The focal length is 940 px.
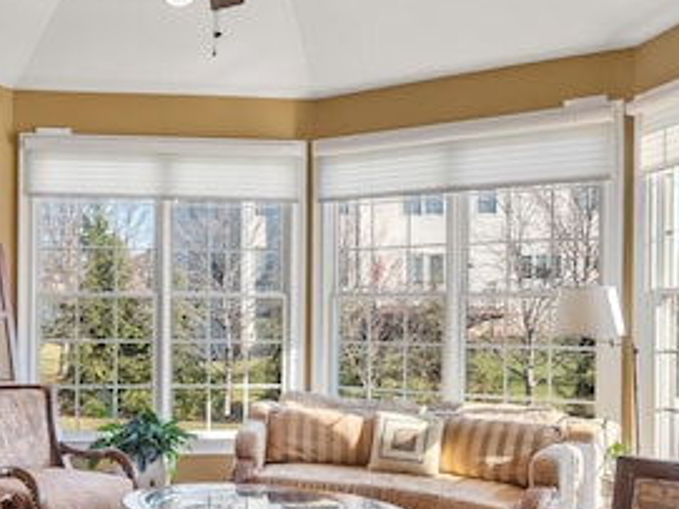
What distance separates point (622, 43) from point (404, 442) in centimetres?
243

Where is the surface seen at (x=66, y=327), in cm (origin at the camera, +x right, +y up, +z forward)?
(-176, -47, 588)

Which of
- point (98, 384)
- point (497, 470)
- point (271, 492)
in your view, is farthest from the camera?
point (98, 384)

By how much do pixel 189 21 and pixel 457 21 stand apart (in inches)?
60.1

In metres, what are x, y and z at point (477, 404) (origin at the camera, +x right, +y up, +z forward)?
(0.77, -0.87, 5.59)

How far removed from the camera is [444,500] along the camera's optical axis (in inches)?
183

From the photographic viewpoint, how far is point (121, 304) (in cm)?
597

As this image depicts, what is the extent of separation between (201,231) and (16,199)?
1.21 meters

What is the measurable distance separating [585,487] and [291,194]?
2.57 meters

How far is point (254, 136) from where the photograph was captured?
621cm

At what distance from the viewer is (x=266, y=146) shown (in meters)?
6.17

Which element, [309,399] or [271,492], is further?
[309,399]

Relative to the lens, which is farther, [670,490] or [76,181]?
[76,181]

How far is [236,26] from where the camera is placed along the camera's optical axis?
571 cm

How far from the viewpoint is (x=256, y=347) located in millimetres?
6185

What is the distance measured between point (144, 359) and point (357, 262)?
1519 millimetres

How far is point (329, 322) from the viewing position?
6204 mm

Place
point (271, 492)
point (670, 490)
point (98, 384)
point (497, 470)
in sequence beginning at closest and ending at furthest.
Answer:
1. point (670, 490)
2. point (271, 492)
3. point (497, 470)
4. point (98, 384)

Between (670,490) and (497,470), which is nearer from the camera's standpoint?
(670,490)

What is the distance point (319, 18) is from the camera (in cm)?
571

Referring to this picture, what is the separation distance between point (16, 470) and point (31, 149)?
237cm

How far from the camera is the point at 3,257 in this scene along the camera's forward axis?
5.54 meters

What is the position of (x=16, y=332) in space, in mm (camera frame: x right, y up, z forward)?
(-2010, -481, 5640)
